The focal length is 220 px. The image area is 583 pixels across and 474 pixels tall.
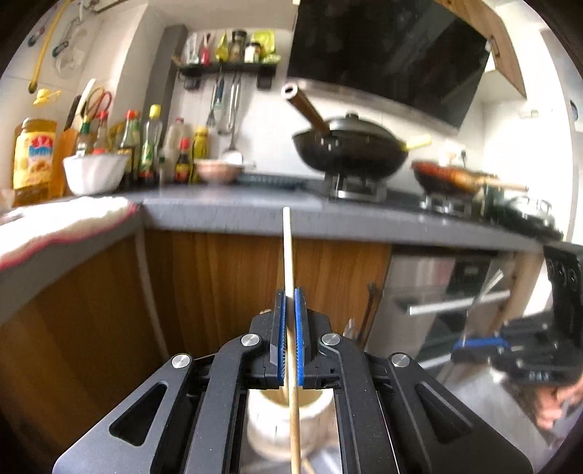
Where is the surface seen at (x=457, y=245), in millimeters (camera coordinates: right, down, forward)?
(358, 10, 390)

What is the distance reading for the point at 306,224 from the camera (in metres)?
0.340

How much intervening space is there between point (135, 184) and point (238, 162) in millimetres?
422

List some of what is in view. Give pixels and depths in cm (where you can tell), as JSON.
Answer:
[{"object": "cream holder", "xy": [270, 423], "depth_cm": 16.5}, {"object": "wooden chopstick", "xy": [288, 255]}]

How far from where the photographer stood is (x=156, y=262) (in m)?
0.359

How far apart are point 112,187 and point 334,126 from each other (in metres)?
0.548

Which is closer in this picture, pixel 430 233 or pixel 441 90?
pixel 430 233

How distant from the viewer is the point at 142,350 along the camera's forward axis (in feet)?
1.061

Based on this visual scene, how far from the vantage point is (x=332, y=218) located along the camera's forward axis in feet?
1.117

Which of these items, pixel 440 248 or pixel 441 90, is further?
pixel 441 90

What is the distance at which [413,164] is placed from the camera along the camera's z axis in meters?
0.746

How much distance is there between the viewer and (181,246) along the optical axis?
35.6 cm

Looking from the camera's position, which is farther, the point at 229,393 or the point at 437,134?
the point at 437,134

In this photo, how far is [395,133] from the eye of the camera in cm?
88.0

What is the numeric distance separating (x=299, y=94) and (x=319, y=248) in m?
0.265

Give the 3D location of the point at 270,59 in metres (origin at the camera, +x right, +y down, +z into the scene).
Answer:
(-0.077, -0.663, 0.625)

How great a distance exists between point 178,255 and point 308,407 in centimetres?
31.7

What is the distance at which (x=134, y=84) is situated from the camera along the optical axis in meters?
0.517
